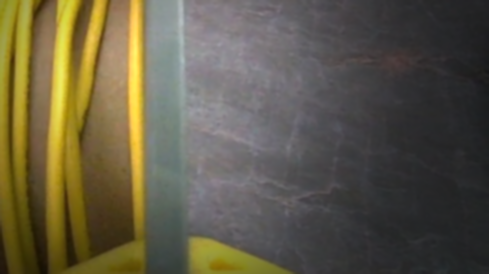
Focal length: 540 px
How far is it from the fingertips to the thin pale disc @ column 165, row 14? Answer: 5.4 cm
